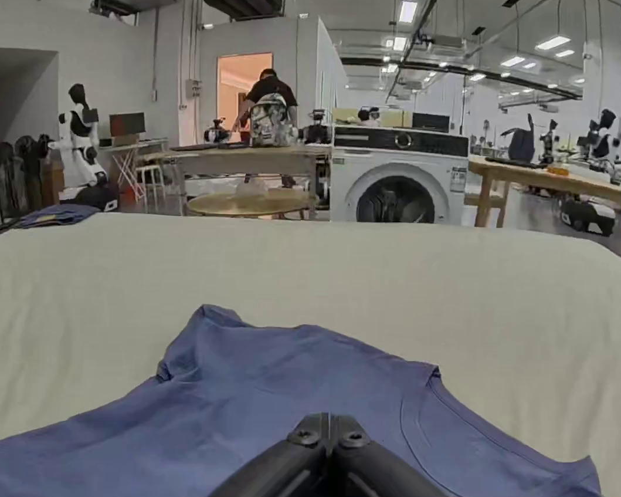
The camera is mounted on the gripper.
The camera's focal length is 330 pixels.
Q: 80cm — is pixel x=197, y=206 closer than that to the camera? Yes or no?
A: no
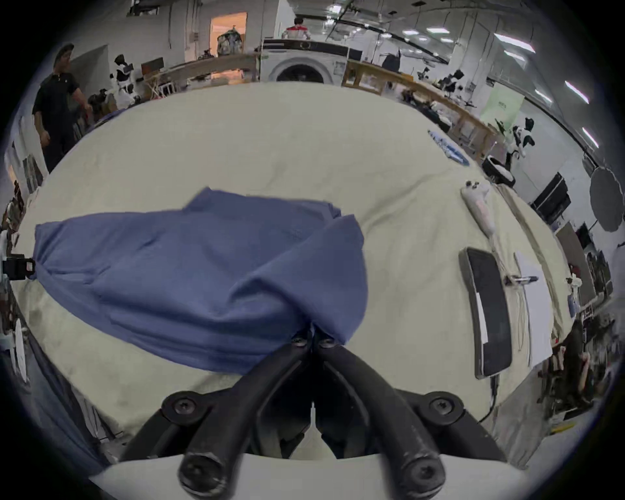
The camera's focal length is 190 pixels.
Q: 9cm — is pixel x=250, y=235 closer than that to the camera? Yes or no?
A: no
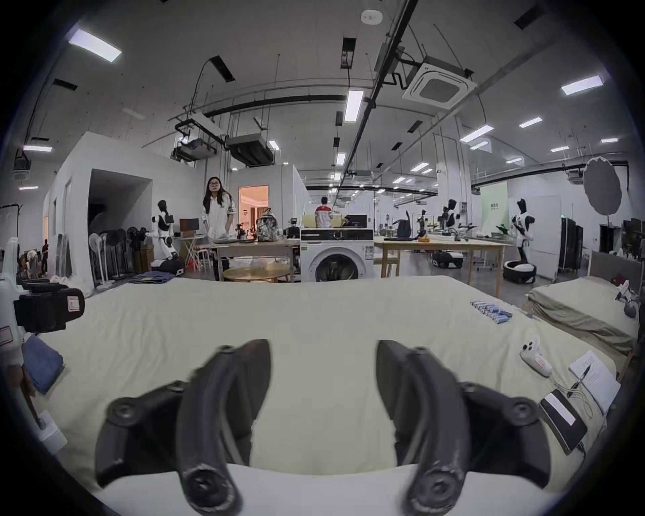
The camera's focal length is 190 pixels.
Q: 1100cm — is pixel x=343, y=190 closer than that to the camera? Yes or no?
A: yes
